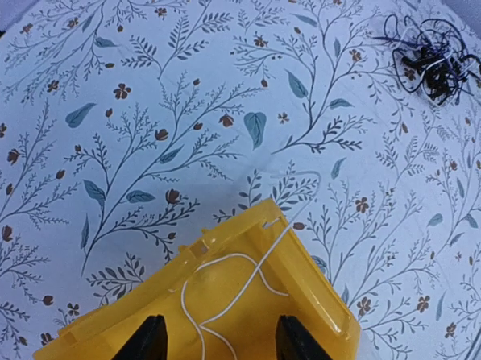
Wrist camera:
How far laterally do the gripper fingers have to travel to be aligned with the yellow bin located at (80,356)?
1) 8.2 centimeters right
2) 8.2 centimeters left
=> 2) 8.2 centimeters left
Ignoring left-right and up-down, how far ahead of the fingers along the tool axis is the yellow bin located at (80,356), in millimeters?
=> 9 millimeters.
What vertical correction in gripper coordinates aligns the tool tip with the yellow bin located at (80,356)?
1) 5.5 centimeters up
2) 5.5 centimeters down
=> 2) 5.5 centimeters down
